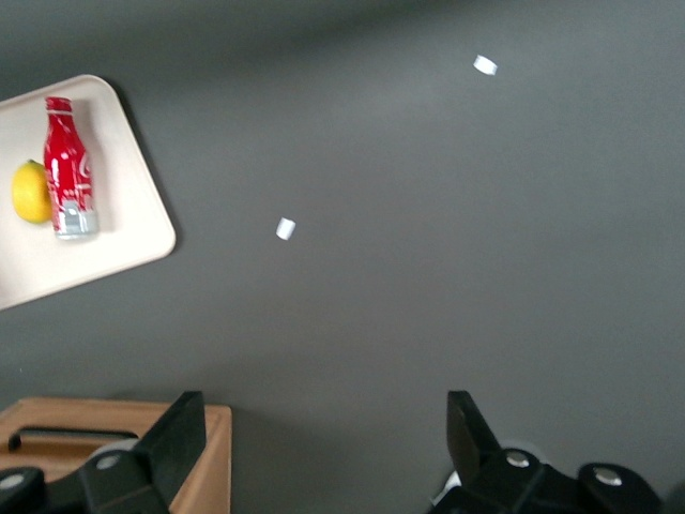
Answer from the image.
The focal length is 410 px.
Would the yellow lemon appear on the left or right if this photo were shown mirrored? right
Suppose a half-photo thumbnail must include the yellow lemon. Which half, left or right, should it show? left
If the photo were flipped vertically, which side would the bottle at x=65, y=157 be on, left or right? left
